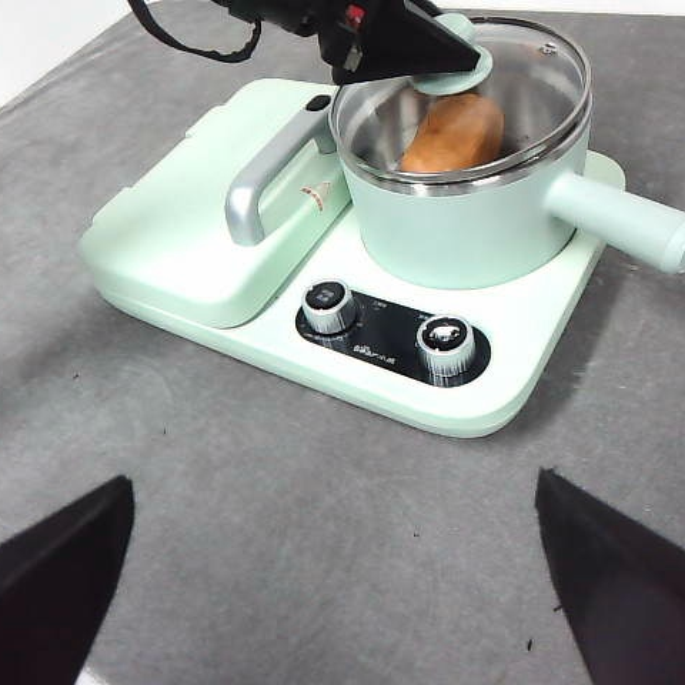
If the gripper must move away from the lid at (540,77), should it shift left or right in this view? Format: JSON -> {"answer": "left"}
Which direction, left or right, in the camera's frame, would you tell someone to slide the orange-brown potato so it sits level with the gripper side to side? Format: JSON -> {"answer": "left"}
